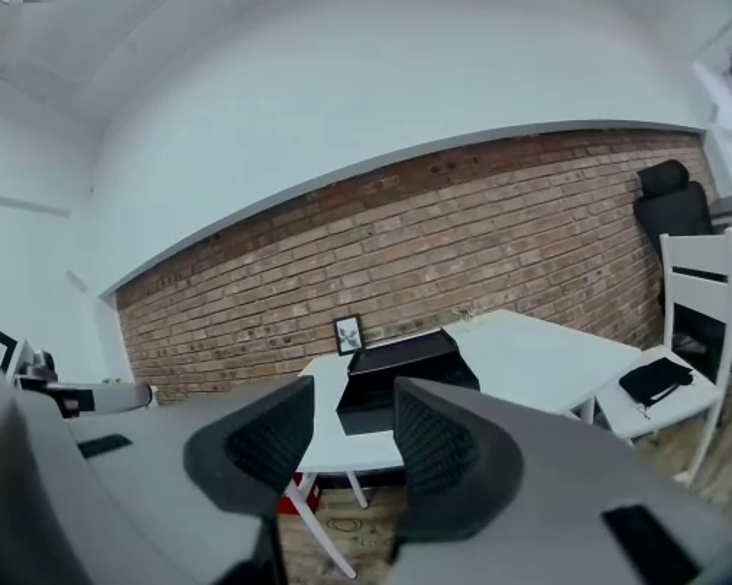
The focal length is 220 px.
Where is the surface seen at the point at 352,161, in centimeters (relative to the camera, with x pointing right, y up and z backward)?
(-4.6, 46.8, -69.8)

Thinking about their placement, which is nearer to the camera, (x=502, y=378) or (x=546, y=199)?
(x=502, y=378)

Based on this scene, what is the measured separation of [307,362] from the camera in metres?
0.909

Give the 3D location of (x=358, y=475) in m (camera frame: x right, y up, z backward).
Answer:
(-0.009, -0.275, -0.278)

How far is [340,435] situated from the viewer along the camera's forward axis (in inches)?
13.96

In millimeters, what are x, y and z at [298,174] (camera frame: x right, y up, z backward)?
(-250, 440, -722)

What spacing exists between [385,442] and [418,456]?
27.4 cm

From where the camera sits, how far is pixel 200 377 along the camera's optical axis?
994 mm

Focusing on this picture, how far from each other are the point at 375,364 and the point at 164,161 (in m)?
1.463

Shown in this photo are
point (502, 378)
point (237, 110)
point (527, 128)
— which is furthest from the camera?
point (237, 110)

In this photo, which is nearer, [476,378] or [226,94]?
[476,378]

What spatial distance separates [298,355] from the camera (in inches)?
35.90

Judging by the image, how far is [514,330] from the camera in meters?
0.558

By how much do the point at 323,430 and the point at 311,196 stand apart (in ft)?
2.786

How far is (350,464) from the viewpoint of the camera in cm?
27.8

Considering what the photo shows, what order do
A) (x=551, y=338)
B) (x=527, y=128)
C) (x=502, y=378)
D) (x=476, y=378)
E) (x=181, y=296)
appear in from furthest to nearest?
(x=181, y=296), (x=527, y=128), (x=551, y=338), (x=502, y=378), (x=476, y=378)

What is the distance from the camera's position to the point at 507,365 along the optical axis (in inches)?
16.14

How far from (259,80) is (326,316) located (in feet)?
3.908

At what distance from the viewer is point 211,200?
77.2 cm

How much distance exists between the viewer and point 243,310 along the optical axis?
93.4 centimetres

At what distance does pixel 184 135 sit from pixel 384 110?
106.3 centimetres

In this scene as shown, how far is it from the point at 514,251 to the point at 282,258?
0.968 metres

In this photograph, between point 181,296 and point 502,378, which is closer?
point 502,378
